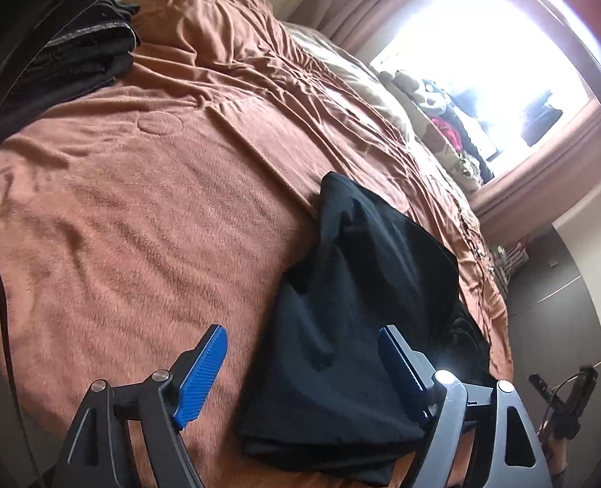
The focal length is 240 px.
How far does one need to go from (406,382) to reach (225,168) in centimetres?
22.9

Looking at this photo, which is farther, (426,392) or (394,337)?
(394,337)

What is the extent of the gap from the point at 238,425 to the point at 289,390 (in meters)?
0.038

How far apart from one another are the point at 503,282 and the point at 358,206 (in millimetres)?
1852

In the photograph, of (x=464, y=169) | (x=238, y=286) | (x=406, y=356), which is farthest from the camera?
(x=464, y=169)

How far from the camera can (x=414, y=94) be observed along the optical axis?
1202 mm

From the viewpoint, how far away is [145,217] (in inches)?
5.78

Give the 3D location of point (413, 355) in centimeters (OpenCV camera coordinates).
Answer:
(4.5, 4.3, 7.9)

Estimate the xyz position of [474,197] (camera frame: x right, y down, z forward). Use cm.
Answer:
(129.5, -37.5, 139.8)

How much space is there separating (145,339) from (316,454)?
127 millimetres

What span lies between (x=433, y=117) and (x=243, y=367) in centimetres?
180.3

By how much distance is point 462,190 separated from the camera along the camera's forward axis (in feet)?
4.706

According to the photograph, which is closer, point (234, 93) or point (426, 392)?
point (426, 392)

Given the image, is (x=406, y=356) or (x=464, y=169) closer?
(x=406, y=356)

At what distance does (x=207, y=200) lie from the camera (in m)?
0.192

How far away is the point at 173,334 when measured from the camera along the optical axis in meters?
0.118

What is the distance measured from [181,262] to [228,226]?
56 mm

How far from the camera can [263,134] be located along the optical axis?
30.3cm

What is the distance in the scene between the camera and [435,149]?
132.4cm

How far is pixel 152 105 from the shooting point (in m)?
0.204

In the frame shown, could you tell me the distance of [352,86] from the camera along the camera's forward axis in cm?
74.5

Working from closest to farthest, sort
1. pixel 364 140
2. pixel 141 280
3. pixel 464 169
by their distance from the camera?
pixel 141 280
pixel 364 140
pixel 464 169

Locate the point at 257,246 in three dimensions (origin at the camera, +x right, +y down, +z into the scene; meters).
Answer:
(-0.036, 0.002, 0.198)
